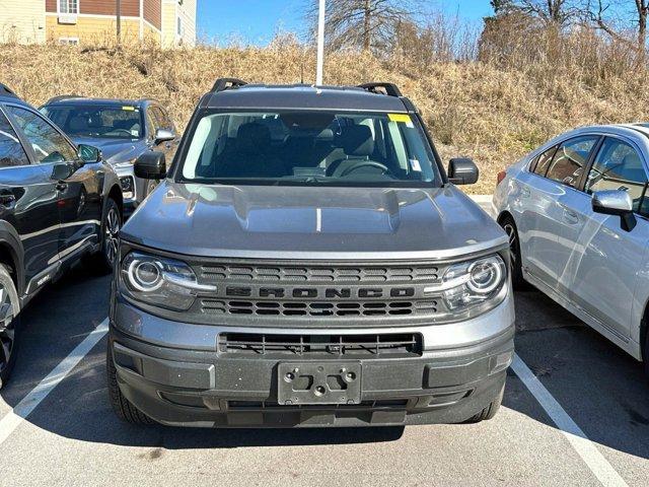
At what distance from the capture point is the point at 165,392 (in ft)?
9.20

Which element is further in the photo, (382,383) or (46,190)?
(46,190)

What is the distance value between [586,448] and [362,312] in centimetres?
157

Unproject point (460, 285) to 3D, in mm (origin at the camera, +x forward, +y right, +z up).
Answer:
(2912, 599, -185)

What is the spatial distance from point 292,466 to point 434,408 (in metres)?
0.77

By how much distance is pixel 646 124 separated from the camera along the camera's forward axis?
197 inches

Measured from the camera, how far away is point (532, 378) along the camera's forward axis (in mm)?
4355

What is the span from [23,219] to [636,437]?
12.7ft

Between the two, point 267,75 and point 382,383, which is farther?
point 267,75

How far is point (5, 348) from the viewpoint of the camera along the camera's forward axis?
401 cm

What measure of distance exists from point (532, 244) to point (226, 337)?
140 inches

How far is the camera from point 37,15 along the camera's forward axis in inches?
1527

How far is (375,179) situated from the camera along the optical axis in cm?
412

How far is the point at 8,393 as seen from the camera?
155 inches

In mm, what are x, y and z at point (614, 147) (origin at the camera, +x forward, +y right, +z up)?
(4809, 2100, 695)

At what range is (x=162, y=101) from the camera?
63.3 feet

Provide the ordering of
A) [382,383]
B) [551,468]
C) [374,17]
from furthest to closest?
[374,17], [551,468], [382,383]

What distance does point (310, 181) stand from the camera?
403cm

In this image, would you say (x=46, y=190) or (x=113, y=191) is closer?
(x=46, y=190)

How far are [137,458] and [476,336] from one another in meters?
1.74

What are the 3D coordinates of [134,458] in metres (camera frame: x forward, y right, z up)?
(3.24, -0.93, -1.05)

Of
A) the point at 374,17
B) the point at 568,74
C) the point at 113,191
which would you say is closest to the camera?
the point at 113,191

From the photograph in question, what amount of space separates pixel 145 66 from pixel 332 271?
20.1 m
